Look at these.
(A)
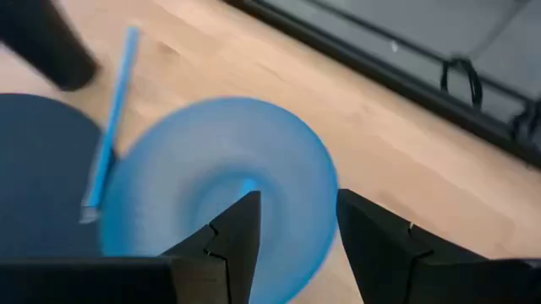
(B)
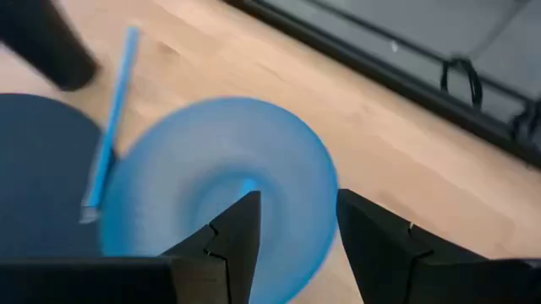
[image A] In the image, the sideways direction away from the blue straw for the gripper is right.
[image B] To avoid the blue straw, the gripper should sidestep right.
